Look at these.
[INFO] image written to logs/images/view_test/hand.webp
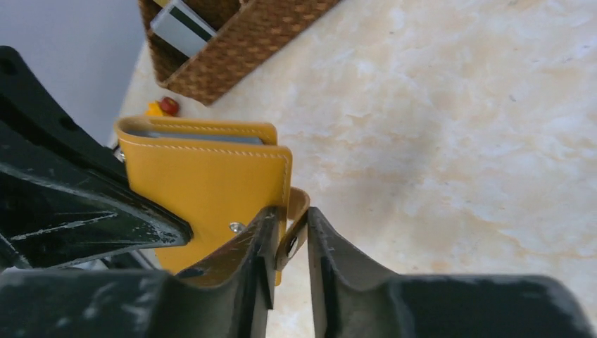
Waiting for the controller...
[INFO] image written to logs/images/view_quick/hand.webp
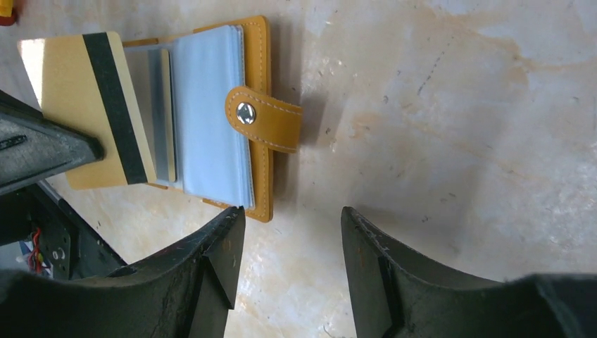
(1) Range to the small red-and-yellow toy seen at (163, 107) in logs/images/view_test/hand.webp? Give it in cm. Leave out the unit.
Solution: 45.5
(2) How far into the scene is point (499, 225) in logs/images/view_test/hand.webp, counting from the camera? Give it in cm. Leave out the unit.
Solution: 23.8
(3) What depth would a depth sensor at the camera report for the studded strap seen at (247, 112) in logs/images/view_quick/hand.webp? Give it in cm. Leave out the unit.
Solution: 13.3
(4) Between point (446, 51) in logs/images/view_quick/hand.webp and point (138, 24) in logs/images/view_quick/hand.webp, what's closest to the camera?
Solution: point (446, 51) in logs/images/view_quick/hand.webp
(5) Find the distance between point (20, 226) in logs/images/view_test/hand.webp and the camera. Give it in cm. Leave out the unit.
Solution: 14.5
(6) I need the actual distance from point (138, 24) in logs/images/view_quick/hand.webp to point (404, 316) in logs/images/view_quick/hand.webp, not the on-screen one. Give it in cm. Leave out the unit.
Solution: 24.0
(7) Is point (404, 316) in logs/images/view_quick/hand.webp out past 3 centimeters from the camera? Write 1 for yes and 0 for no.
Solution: 1
